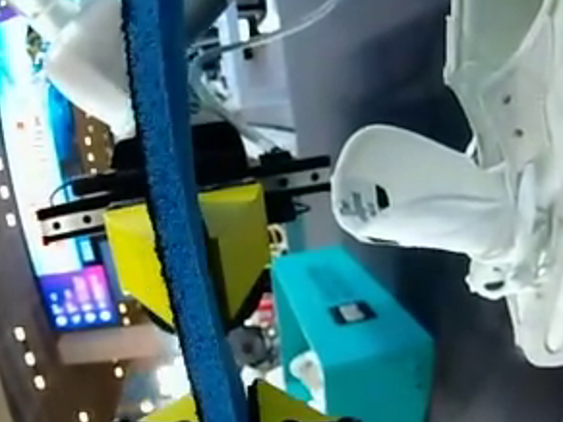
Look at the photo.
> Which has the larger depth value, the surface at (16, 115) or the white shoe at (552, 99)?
surface at (16, 115)
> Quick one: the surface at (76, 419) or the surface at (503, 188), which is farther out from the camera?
surface at (76, 419)
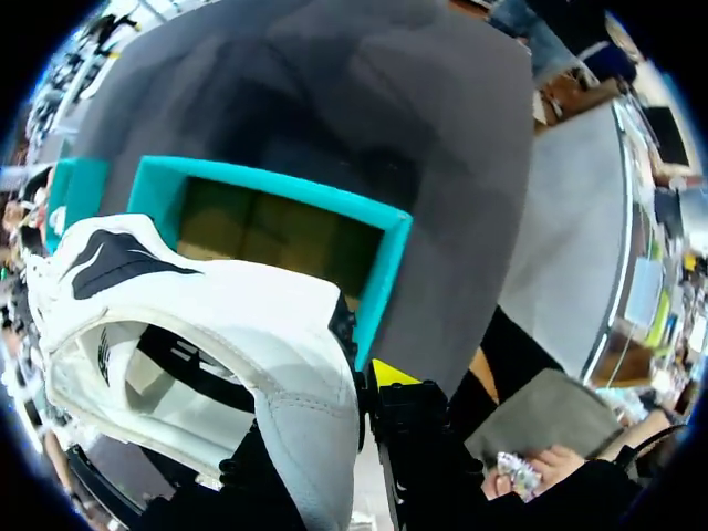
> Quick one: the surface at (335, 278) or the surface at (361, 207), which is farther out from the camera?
surface at (335, 278)
